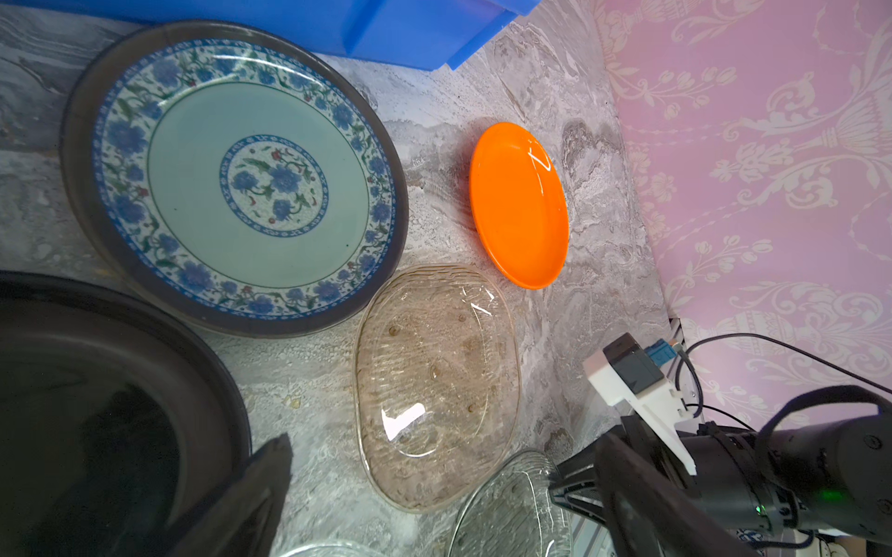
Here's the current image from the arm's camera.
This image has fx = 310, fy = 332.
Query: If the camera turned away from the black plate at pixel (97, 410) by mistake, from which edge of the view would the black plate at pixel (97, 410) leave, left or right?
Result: left
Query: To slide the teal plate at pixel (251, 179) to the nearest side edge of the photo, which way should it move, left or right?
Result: left
